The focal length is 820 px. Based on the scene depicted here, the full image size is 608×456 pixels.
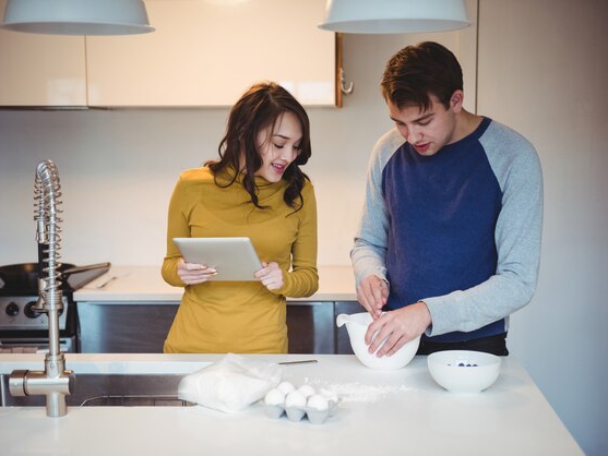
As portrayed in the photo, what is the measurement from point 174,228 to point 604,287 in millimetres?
1810

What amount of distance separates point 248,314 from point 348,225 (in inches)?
56.8

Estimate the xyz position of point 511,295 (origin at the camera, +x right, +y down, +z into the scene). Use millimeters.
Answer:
(489, 158, 1941)

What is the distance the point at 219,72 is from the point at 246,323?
123 cm

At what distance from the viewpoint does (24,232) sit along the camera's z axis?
146 inches

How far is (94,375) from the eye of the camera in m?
2.03

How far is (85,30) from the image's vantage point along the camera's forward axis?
1899mm

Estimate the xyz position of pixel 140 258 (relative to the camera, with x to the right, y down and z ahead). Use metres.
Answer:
(-0.74, 0.14, 3.70)

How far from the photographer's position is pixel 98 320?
3113mm

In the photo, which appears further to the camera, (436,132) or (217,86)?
(217,86)

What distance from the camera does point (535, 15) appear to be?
125 inches

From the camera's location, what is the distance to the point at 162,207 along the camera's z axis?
12.1 feet

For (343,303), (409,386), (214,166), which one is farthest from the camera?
(343,303)

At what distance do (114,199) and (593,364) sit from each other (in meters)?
2.15

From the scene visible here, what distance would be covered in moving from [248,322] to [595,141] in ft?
5.59

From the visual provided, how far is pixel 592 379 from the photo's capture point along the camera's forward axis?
10.8 feet

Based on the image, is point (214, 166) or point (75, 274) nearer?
point (214, 166)

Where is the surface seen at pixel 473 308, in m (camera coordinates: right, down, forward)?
(0.40, 0.19, 1.94)

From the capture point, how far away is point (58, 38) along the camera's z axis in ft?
10.3

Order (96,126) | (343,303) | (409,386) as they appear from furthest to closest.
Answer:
(96,126)
(343,303)
(409,386)

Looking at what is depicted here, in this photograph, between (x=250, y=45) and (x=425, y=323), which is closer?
(x=425, y=323)

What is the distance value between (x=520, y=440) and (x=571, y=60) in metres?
2.04

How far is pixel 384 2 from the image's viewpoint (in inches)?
62.5
